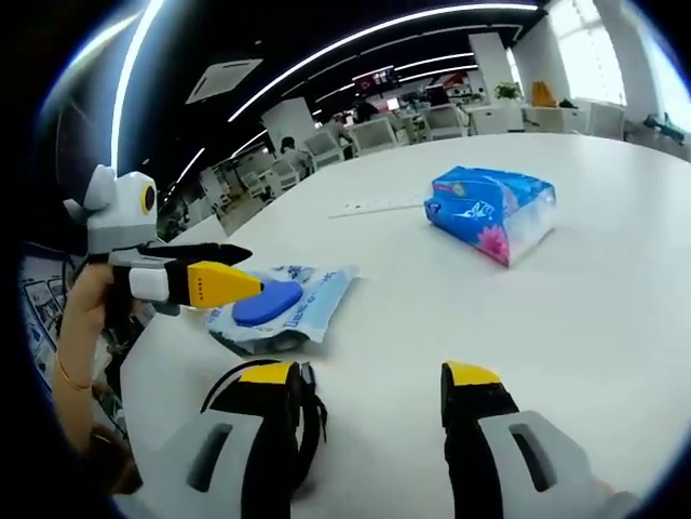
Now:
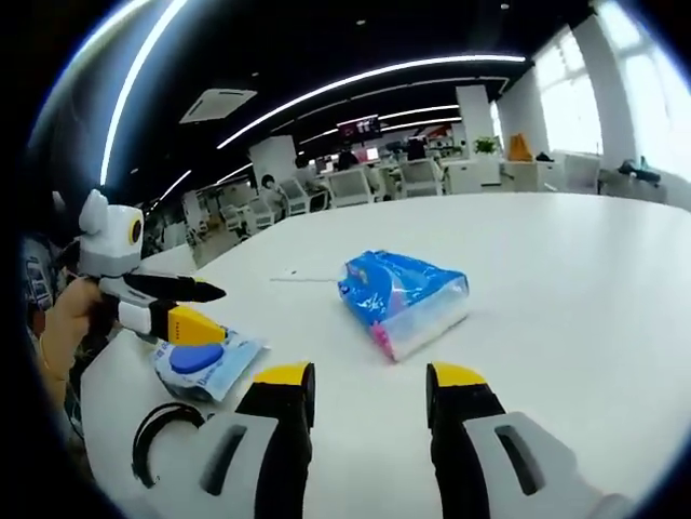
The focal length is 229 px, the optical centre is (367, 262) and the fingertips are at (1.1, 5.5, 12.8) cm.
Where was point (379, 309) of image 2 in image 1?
[486, 217]
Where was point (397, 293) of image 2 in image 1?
[509, 195]
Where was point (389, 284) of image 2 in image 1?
[497, 189]
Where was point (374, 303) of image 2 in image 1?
[478, 211]
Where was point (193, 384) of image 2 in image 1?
[278, 330]
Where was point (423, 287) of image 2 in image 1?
[528, 191]
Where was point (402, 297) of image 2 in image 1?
[513, 200]
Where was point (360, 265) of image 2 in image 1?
[452, 179]
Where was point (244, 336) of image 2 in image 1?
[326, 269]
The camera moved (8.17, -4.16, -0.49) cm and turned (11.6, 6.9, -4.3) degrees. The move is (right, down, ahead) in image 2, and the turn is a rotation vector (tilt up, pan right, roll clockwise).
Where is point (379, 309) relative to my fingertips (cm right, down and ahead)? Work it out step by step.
Match in image 1: (486, 217)
Lens distortion: too large to triangulate
Depth ≈ 21.8 cm
Right of the camera = (x - centre x) · depth / focal length = (379 - 367) · 21.8 / 229 = 1.1 cm
Down from the camera = (y - centre y) · depth / focal length = (309 - 262) · 21.8 / 229 = 4.5 cm
From the fingertips = (right, down, depth) - fingertips = (1.1, 4.5, 21.8) - (1.1, 5.5, 12.8) = (0.0, -1.0, 9.0) cm
Would closing now pinch that exact spot? no
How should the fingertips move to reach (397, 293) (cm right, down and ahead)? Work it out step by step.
Match in image 1: (509, 195)
Lens distortion: too large to triangulate
Depth ≈ 20.0 cm
Right of the camera = (x - centre x) · depth / focal length = (397 - 367) · 20.0 / 229 = 2.6 cm
Down from the camera = (y - centre y) · depth / focal length = (293 - 262) · 20.0 / 229 = 2.7 cm
From the fingertips = (right, down, depth) - fingertips = (2.6, 2.7, 20.0) - (1.1, 5.5, 12.8) = (1.5, -2.8, 7.2) cm
Would closing now pinch that exact spot? no
